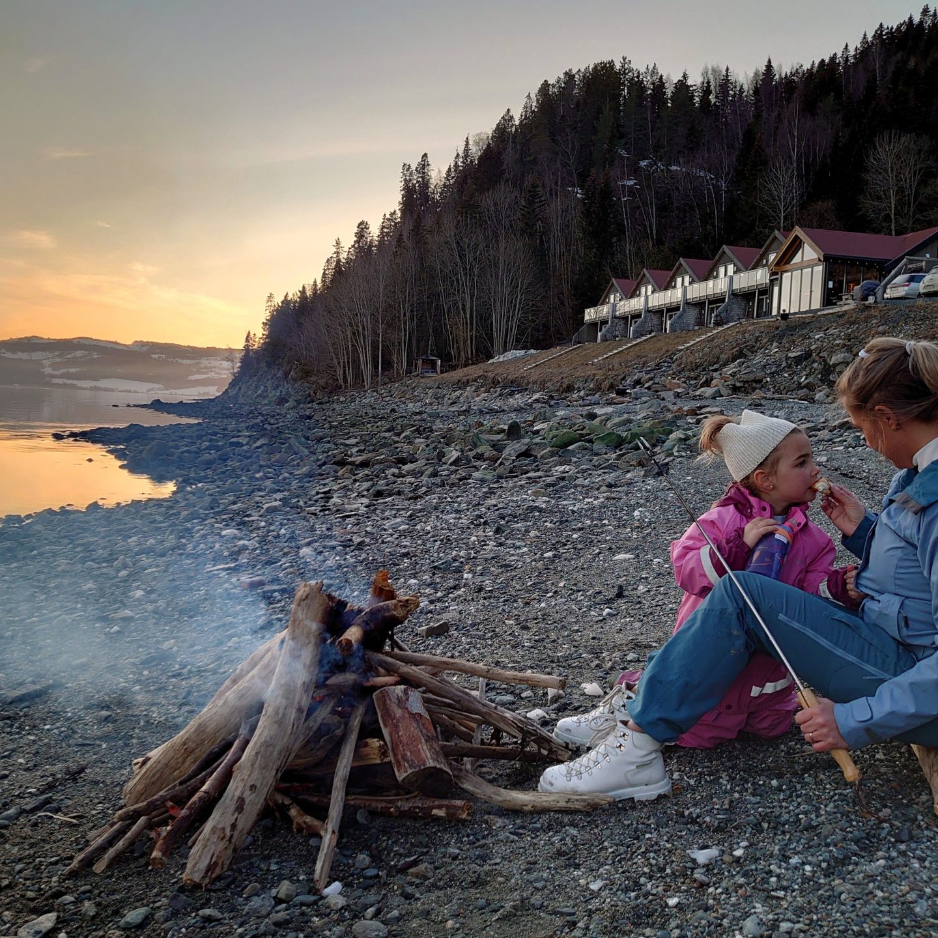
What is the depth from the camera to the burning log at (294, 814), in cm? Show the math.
Edges: (268, 796), (321, 835)
Actual span across the view ≈ 28.7 cm
Span in the image = √((321 − 268)² + (835 − 796)²) = 66 px
Focal length ≈ 750 px
Distance = focal length × actual span ÷ span in the image = 750 × 28.7 ÷ 66 = 326.1 cm
